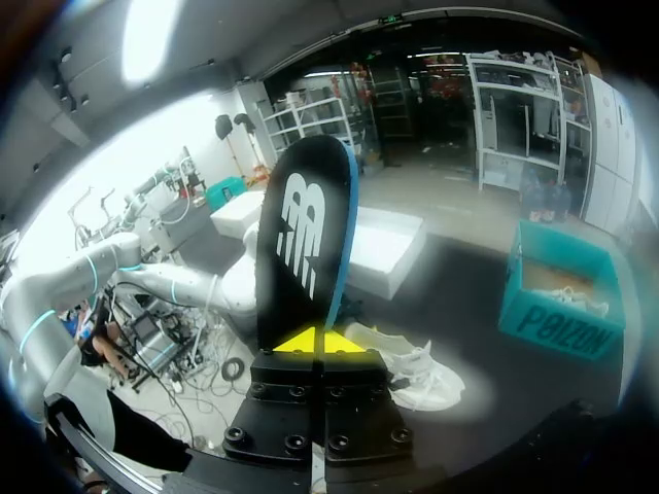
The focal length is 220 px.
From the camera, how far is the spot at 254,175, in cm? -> 461.9
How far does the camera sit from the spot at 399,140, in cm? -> 465.1
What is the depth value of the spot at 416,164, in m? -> 3.399
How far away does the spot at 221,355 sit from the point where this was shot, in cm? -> 143.3
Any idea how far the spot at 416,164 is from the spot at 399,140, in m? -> 1.721
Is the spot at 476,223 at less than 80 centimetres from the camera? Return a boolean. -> False
